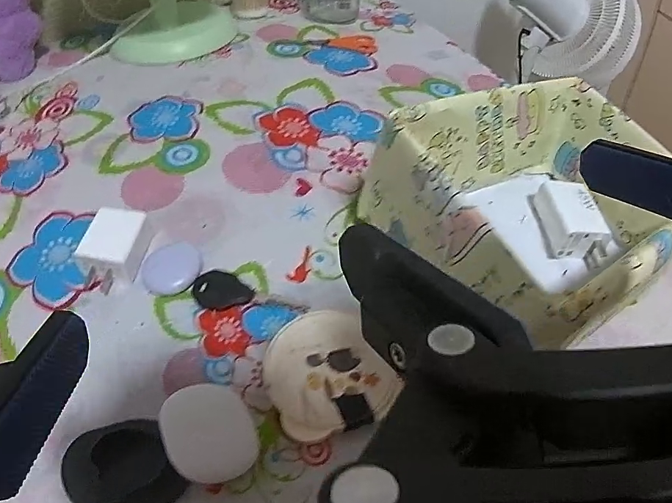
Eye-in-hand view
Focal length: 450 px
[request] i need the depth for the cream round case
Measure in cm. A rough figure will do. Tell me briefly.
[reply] 23 centimeters from the camera.
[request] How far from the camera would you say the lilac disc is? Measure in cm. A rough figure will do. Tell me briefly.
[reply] The camera is 29 centimeters from the lilac disc.
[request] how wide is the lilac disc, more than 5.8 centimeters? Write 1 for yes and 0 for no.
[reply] 0
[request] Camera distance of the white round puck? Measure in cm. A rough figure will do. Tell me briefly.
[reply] It's 20 centimeters away.
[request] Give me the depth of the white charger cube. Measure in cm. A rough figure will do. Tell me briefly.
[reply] Its depth is about 28 centimeters.
